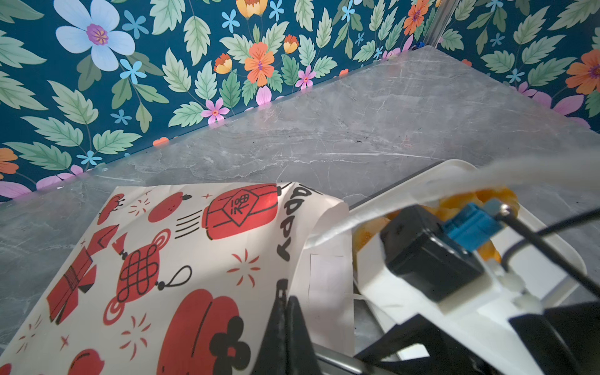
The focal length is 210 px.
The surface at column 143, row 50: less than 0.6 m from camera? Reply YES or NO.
YES
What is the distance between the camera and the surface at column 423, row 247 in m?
0.089
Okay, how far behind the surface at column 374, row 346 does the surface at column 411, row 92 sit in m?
0.366
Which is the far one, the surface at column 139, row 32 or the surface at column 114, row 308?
surface at column 139, row 32
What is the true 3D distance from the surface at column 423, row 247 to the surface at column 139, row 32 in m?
0.451
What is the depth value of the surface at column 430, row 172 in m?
0.376
